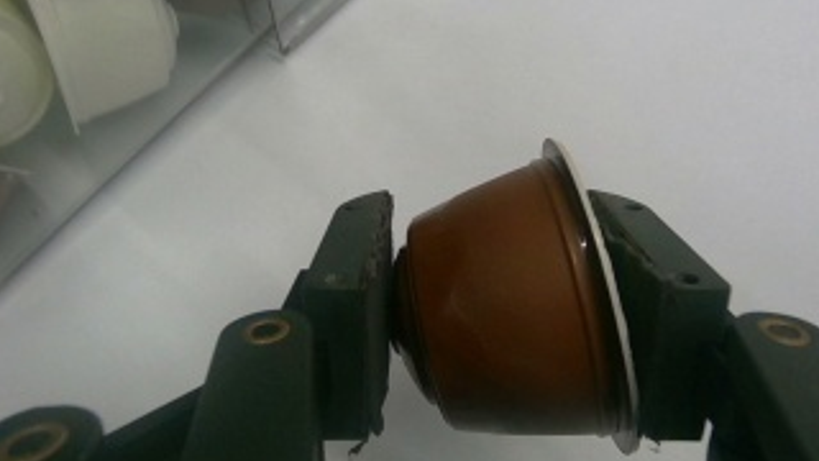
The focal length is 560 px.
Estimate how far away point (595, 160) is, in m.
0.186
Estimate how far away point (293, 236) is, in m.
0.165
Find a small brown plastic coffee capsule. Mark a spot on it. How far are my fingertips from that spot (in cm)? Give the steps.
Where the fingertips would meet: at (482, 247), depth ≈ 11.2 cm
Small brown plastic coffee capsule: at (510, 316), depth ≈ 7.8 cm
Forward = object depth - fingertip depth = 7.8 - 11.2 = -3.4 cm
Right of the fingertips ≈ 0.1 cm
Down from the fingertips ≈ 0.7 cm
Straight-line distance = √(forward² + right² + down²) = √((-3.4)² + 0.1² + 0.7²) = 3.5 cm
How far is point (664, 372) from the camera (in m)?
0.074
